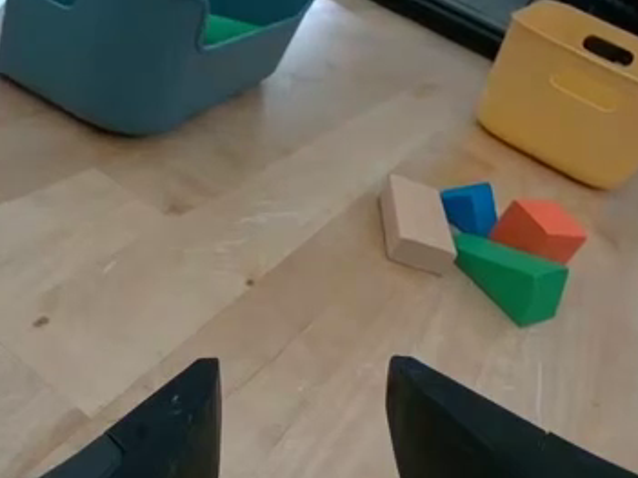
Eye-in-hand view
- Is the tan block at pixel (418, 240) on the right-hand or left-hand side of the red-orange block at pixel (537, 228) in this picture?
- Left
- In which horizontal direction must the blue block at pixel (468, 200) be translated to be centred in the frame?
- Left
